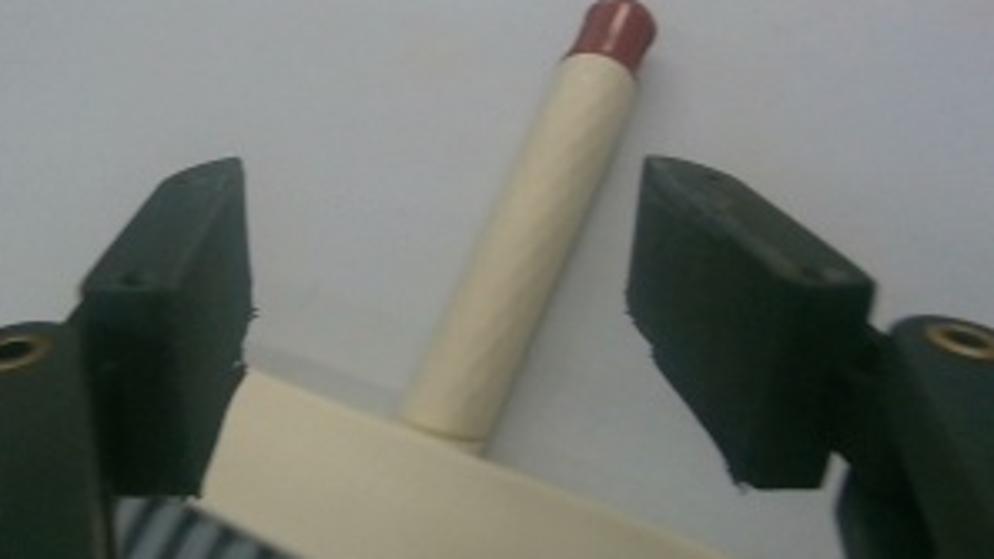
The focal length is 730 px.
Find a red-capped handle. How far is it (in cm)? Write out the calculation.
Location: (610, 25)
Edge pixels: (583, 19), (647, 47)
Apparent size = sqrt((647 - 583)**2 + (47 - 19)**2) = 70 px
True size ~ 2.1 cm
Depth = focal length * true size / apparent size = 730 * 2.1 / 70 = 21.9 cm
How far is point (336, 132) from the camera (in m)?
0.237
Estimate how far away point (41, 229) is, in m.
0.236
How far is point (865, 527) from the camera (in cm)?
6.7
